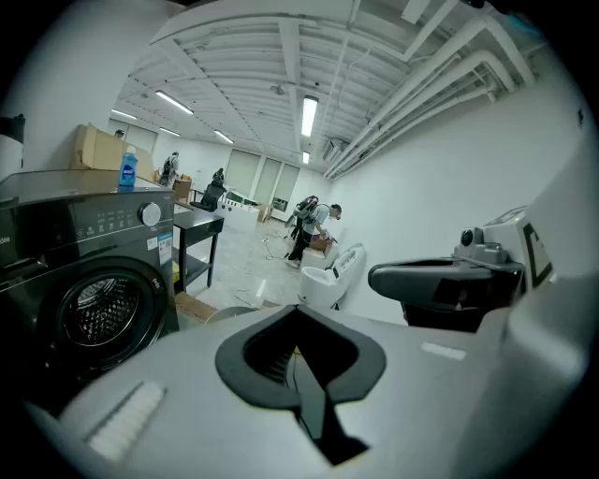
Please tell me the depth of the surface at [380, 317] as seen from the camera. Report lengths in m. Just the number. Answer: 1.042
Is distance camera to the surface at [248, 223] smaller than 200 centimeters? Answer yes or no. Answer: No
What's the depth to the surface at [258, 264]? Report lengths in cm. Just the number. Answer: 238.0
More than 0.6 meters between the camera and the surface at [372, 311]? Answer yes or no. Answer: Yes
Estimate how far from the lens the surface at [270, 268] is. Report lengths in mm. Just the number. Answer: 2415
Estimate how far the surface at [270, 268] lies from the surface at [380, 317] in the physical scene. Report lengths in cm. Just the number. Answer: 182.1
